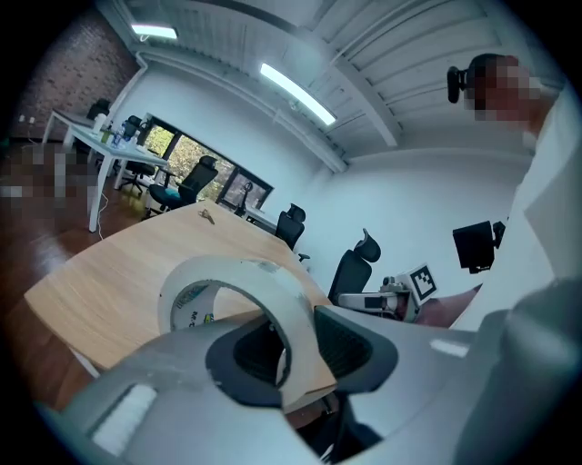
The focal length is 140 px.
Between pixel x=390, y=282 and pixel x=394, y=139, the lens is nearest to pixel x=390, y=282.
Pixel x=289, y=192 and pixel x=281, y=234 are 1.55 m apart.
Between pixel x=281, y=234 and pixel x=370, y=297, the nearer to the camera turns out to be pixel x=370, y=297.
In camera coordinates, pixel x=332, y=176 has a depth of 2.67 m.
